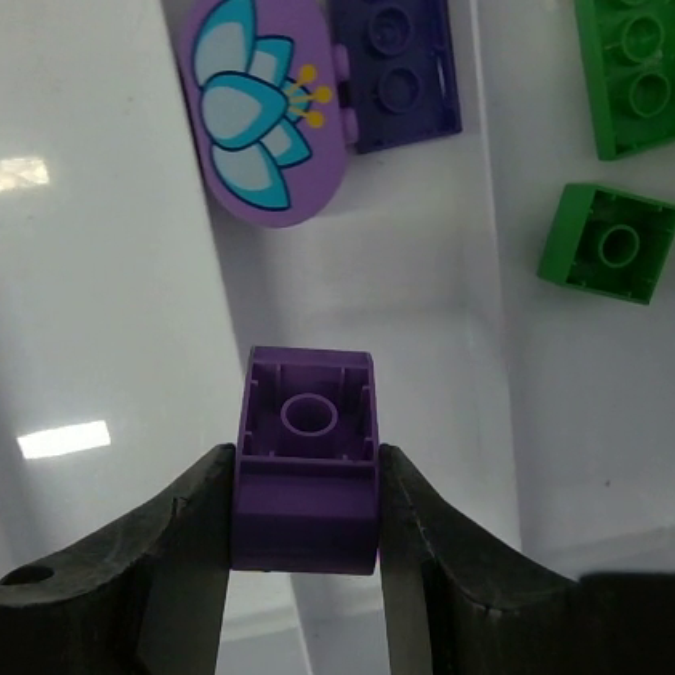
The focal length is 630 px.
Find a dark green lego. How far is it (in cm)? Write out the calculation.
Position in the image: (610, 241)
Edges: (552, 228), (665, 256)
Size in pixels = √((665 − 552)² + (256 − 228)²) = 116 px
Real size ≈ 3.7 cm
Distance = focal length × real size / size in pixels = 630 × 3.7 / 116 = 20.1 cm
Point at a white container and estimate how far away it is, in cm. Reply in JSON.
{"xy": [24, 263], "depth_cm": 20.6}
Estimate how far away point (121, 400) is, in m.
0.224
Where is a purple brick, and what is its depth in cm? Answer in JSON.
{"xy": [307, 517], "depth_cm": 13.0}
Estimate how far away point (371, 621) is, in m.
0.247
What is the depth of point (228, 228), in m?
0.208
